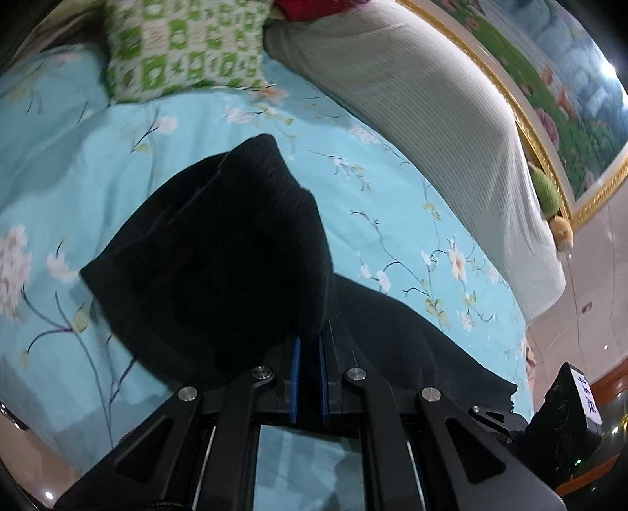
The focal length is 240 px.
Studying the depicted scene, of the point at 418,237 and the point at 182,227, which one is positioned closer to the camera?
the point at 182,227

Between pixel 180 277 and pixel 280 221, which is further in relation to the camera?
pixel 180 277

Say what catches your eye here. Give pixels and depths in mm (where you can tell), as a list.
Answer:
- long white ribbed cushion (432, 138): 482 mm
- green checked pillow (185, 43)
- gold-framed headboard (550, 130)
- pants (236, 256)

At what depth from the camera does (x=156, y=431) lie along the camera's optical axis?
4.8cm

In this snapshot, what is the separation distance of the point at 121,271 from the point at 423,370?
255 mm

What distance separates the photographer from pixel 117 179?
14.7 cm

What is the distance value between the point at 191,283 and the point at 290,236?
0.239 ft

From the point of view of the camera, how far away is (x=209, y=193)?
11.6 cm

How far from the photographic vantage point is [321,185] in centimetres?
32.9

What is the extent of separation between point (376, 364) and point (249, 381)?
141 millimetres

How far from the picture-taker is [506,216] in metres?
0.532

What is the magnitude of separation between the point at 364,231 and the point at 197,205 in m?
0.260

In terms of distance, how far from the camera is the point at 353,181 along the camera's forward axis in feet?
1.273

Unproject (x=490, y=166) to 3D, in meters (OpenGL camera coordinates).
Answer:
(0.474, 0.253, -0.463)

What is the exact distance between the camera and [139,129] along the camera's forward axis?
0.556ft

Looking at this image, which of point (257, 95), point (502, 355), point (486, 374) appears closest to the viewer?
point (486, 374)

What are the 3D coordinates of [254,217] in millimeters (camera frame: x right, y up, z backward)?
(-27, 22, -114)

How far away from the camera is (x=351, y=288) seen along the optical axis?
0.696ft
